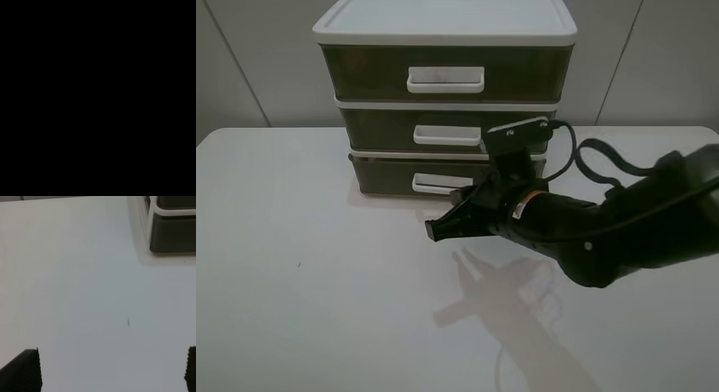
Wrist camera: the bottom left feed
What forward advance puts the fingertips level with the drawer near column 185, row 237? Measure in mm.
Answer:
That'd be 337 mm.
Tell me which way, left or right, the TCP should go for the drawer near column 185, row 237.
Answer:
right
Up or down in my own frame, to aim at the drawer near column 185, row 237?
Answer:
It has to go up to point at the drawer near column 185, row 237.
